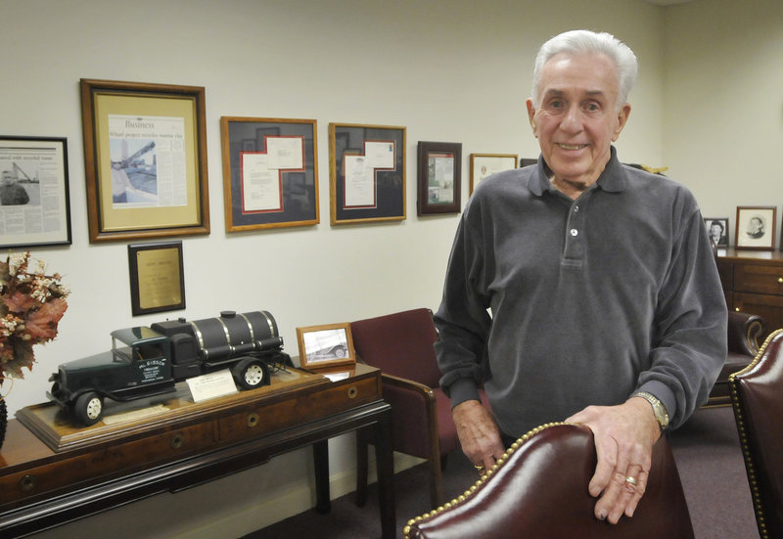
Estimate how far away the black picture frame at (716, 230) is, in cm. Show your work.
Edge pixels: (716, 217), (716, 247)
Real span ≈ 22.7 cm
Span in pixels = 247 - 217 = 30 px
Focal length ≈ 660 px
Depth = focal length · real span / span in pixels = 660 · 22.7 / 30 = 499.4 cm
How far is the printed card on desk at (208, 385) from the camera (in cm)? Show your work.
Edge pixels: (189, 391), (234, 379)
Real span ≈ 16.1 cm
Span in pixels = √((234 - 189)² + (391 - 379)²) = 47 px
Depth = focal length · real span / span in pixels = 660 · 16.1 / 47 = 226.1 cm
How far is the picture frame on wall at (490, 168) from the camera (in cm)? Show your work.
Edge pixels: (469, 166), (518, 166)
Real span ≈ 29.3 cm
Span in pixels = 518 - 469 = 49 px
Depth = focal length · real span / span in pixels = 660 · 29.3 / 49 = 394.7 cm
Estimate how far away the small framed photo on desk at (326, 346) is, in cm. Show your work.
Edge pixels: (297, 349), (353, 343)
Real span ≈ 23.8 cm
Span in pixels = √((353 - 297)² + (349 - 343)²) = 56 px
Depth = focal length · real span / span in pixels = 660 · 23.8 / 56 = 280.5 cm
